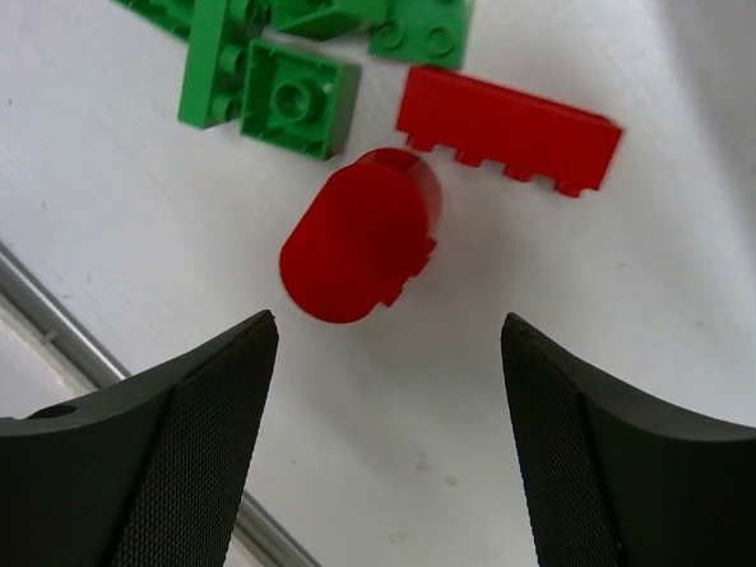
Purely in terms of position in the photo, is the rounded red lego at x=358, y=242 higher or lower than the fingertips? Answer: higher
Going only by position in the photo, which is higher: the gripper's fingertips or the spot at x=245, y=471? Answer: the gripper's fingertips
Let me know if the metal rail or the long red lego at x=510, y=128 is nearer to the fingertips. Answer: long red lego
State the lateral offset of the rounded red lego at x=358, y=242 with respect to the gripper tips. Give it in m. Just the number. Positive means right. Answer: -0.010
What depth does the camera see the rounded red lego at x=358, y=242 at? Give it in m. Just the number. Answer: 0.166
